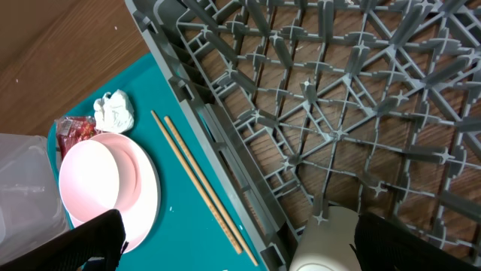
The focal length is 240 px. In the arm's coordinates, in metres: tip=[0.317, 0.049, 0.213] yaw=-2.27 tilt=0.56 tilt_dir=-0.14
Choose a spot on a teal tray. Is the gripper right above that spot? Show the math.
Teal tray: pixel (186, 245)
Going straight down, the gripper lands at: (293, 170)
Gap right in the picture ≈ -0.153 m
Gap up in the picture ≈ -0.116 m
Picture right, in the arm's axes = (cos(yaw), sin(yaw)) = (cos(-2.27), sin(-2.27)) = (-0.644, -0.765)
Picture up, in the arm's axes = (-sin(yaw), cos(yaw)) = (0.765, -0.644)
Move = gap right · picture right + gap up · picture up = -0.153 · (-0.644, -0.765) + (-0.116) · (0.765, -0.644) = (0.010, 0.192) m
Target = tip + move = (0.317, 0.049) + (0.010, 0.192) = (0.327, 0.241) m
Length of the move = √(0.010² + 0.192²) = 0.192 m
Lined up (within 0.02 m)? 0.192 ≥ 0.02, so no
